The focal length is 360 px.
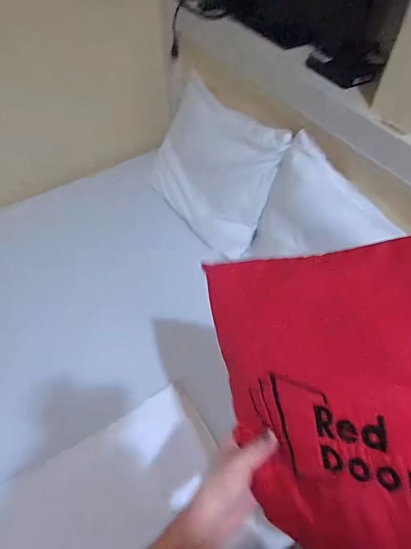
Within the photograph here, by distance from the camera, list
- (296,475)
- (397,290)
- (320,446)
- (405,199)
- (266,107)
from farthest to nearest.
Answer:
(266,107) → (405,199) → (296,475) → (320,446) → (397,290)

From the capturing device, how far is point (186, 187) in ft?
3.745

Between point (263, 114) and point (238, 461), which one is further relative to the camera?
point (263, 114)

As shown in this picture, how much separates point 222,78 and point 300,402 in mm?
895

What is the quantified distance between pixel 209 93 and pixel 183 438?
2.938ft

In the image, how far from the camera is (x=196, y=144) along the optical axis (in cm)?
110.0

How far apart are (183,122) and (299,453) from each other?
3.411ft

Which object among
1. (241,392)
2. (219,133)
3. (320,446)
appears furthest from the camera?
(219,133)

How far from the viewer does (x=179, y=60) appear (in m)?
1.136

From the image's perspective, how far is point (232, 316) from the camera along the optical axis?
38.8 cm

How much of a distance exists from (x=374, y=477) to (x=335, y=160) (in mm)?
682

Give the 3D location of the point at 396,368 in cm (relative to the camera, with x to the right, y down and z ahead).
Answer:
(14.8, 7.3, 28.2)

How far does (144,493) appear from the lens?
75.6 cm

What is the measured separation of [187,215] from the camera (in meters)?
1.153

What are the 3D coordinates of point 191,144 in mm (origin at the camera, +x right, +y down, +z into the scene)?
(-43, -399, 1118)

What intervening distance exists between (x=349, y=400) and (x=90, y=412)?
66.0 cm

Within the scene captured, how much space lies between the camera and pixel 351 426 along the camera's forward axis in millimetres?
294

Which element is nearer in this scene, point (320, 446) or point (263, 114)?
point (320, 446)

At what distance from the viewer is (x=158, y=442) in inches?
31.49

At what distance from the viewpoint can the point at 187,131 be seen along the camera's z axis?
1128 millimetres

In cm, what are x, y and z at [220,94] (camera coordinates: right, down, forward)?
(4.0, -48.6, 98.2)

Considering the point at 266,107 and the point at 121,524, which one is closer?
the point at 121,524

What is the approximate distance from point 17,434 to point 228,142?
858mm
